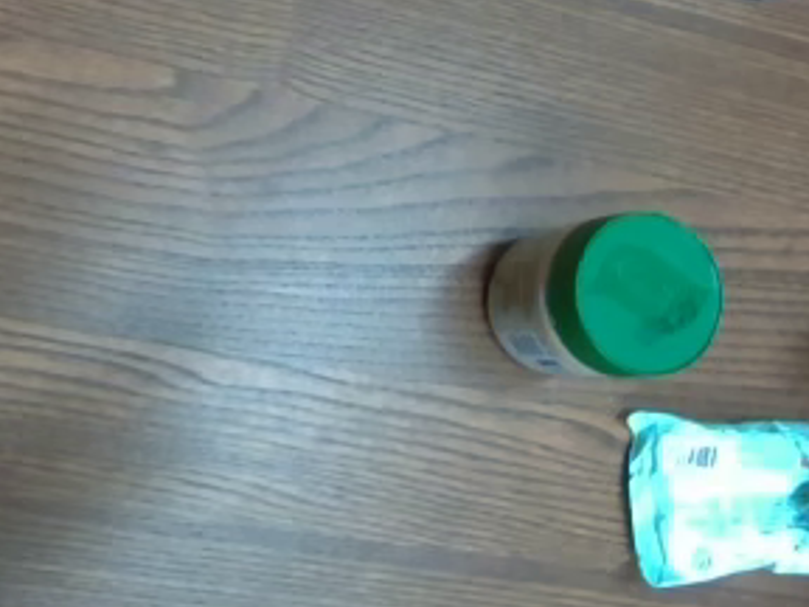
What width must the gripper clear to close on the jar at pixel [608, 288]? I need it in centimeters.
about 6.0 centimeters
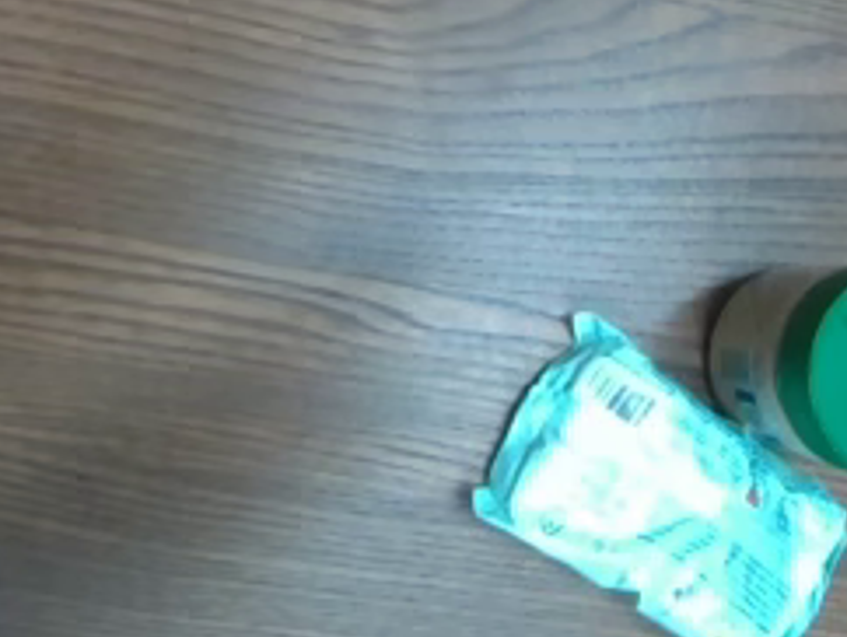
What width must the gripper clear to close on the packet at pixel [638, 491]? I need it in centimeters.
about 6.7 centimeters
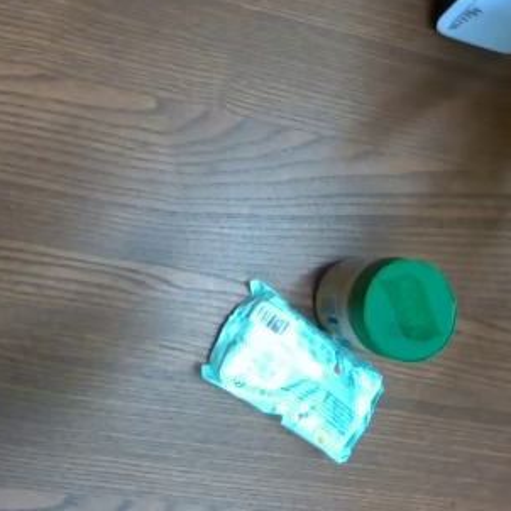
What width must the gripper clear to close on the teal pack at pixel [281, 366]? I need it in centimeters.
about 6.6 centimeters
